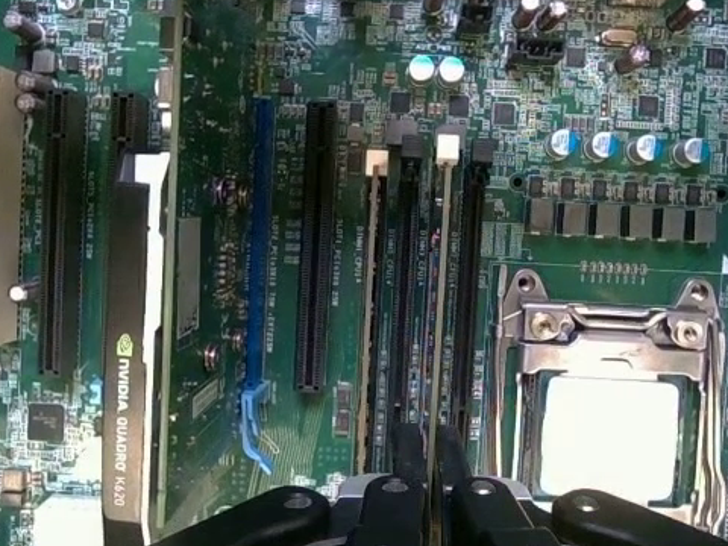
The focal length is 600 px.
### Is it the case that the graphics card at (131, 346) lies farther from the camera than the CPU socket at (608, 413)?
No

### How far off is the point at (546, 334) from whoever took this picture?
7.3 inches

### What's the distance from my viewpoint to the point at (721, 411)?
7.5 inches

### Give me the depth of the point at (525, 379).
7.4 inches

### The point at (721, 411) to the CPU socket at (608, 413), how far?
1.5 inches

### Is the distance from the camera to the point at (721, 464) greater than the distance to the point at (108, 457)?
Yes

